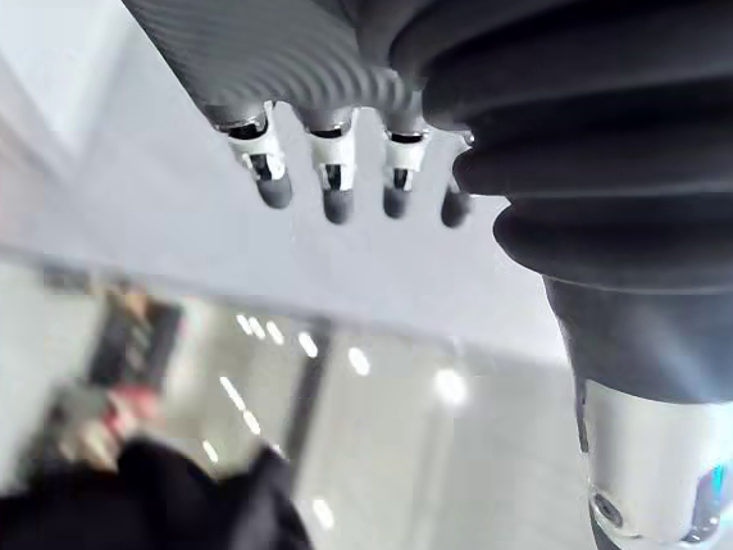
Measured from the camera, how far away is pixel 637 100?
0.050 m

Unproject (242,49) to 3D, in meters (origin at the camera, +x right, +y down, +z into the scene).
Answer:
(-0.032, -0.059, 0.106)

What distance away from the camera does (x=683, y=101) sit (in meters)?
0.047

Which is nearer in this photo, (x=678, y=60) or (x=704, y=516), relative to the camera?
(x=678, y=60)

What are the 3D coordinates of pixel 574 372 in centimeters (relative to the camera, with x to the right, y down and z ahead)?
(5.3, 2.5, 9.6)

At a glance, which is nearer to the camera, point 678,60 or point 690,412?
point 678,60

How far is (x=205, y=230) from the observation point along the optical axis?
2.163ft

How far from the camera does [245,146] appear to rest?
0.152m

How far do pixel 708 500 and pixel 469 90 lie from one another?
10.6 cm

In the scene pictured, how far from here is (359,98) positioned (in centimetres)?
12.3

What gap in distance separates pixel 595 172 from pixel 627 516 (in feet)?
0.319

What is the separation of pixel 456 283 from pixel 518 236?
69.1cm

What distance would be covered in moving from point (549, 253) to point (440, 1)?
0.153ft

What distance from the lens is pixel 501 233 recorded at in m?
0.080

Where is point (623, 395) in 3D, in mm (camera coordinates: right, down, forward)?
(57, 27, 84)

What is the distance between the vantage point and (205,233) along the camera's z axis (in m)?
0.661

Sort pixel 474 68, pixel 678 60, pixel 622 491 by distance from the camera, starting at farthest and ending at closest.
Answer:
pixel 622 491 > pixel 474 68 > pixel 678 60

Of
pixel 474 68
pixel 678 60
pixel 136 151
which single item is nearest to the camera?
pixel 678 60

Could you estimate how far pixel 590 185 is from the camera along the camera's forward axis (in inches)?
2.14

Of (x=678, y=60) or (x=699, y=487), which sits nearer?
(x=678, y=60)

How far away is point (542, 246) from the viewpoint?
2.69 inches

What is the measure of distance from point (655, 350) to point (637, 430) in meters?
0.030

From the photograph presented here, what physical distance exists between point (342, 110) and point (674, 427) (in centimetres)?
13.3
